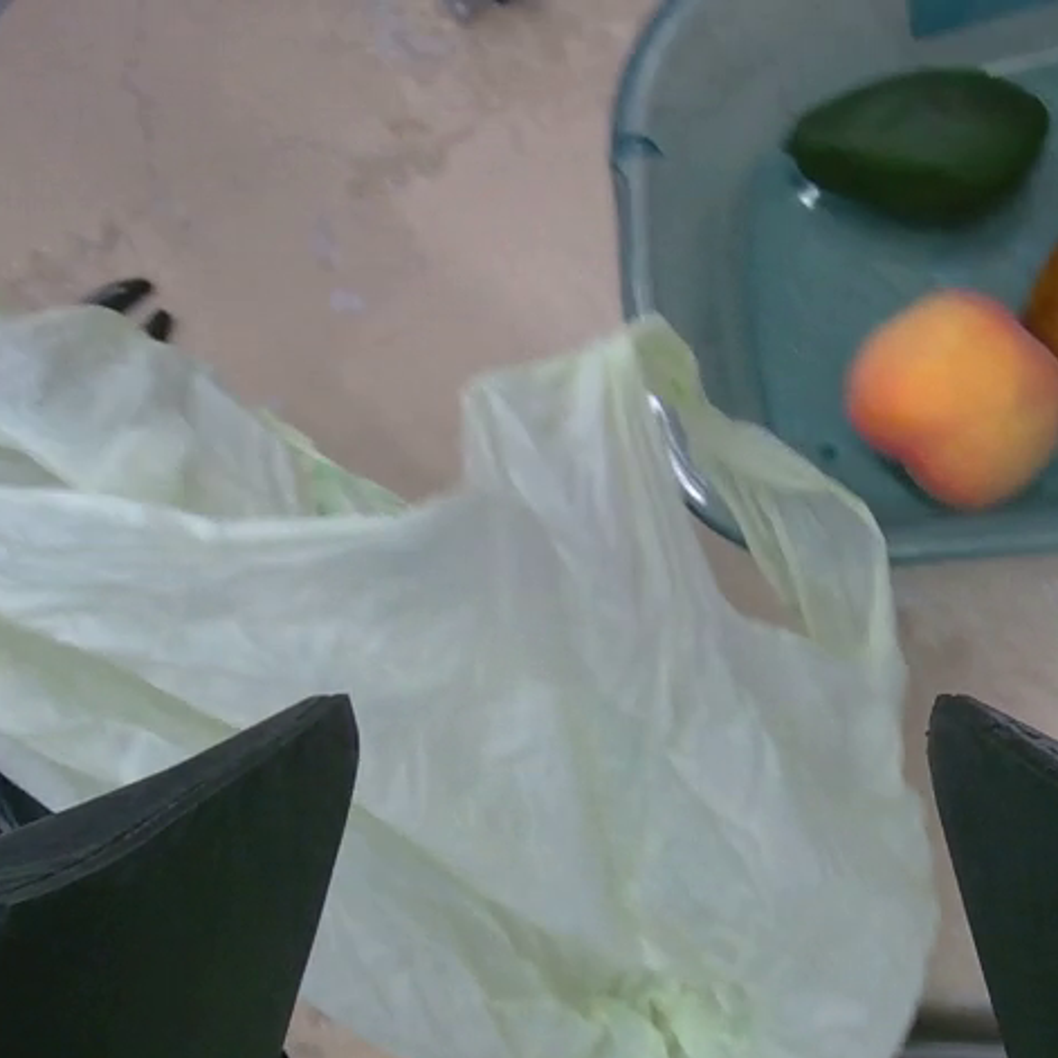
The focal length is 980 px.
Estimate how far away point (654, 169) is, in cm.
38.0
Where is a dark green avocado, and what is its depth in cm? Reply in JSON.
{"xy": [924, 144], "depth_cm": 37.7}
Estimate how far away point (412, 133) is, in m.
0.502
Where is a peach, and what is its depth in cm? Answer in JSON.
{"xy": [955, 382], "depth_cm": 34.0}
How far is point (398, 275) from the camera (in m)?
0.492
